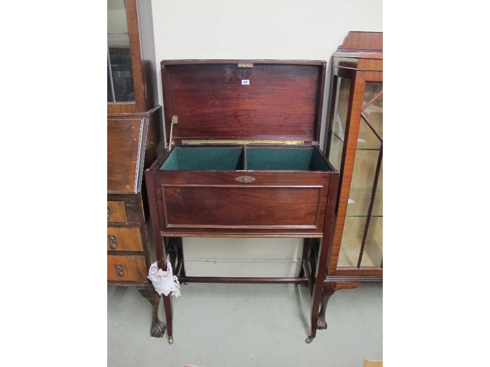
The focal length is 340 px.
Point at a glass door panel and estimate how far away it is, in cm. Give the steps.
Location: (366, 188)
Endpoints: (360, 266), (374, 82)
Size in the image = sqrt((374 - 360)^2 + (266 - 82)^2) = 185 px
True size ≈ 72.1 cm
Depth = focal length * true size / size in the image = 340 * 72.1 / 185 = 132.5 cm
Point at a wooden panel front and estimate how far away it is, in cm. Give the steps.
Location: (242, 202)
Endpoints: (159, 202), (325, 202)
Size in the image = 325 - 159 = 166 px
True size ≈ 59.9 cm
Depth = focal length * true size / size in the image = 340 * 59.9 / 166 = 122.7 cm
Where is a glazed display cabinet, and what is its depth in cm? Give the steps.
Location: (356, 164)
Endpoints: (325, 328), (359, 32)
Size in the image = sqrt((359 - 325)^2 + (328 - 32)^2) = 298 px
True size ≈ 115.9 cm
Depth = focal length * true size / size in the image = 340 * 115.9 / 298 = 132.2 cm
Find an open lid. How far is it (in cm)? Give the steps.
Location: (243, 100)
Endpoints: (163, 100), (322, 101)
Size in the image = sqrt((322 - 163)^2 + (101 - 100)^2) = 159 px
True size ≈ 67.9 cm
Depth = focal length * true size / size in the image = 340 * 67.9 / 159 = 145.2 cm
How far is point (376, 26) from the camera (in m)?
1.39
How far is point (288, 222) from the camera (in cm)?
124.8
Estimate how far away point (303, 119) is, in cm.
146.6
